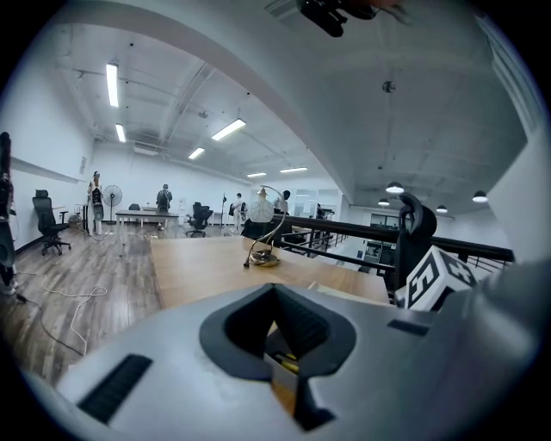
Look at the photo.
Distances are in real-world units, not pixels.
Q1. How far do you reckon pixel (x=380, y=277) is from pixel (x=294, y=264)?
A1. 50 cm

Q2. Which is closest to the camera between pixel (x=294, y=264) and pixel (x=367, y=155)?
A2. pixel (x=294, y=264)

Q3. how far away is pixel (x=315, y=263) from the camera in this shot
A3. 75 cm

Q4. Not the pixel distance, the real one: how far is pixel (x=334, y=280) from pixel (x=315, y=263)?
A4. 22 cm

